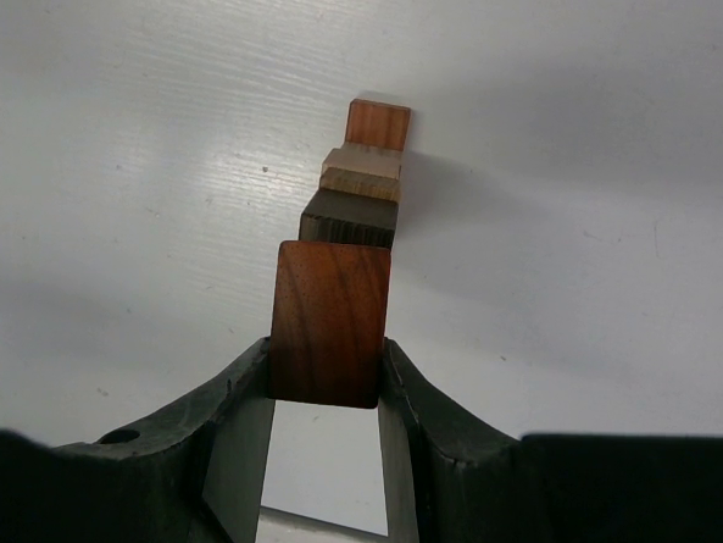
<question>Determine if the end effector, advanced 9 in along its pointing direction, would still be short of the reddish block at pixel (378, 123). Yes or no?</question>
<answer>no</answer>
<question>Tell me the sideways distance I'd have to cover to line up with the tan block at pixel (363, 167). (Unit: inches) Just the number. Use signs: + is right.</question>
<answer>+0.5</answer>
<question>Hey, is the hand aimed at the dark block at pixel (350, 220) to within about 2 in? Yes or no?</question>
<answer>yes</answer>
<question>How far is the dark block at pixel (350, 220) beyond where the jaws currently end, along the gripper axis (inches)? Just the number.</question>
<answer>1.2</answer>
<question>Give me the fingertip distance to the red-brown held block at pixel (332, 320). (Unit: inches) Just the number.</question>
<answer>0.9</answer>
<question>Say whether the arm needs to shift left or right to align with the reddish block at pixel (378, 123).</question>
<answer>right</answer>
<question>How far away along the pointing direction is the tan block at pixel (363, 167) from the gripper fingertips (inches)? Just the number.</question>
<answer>3.1</answer>
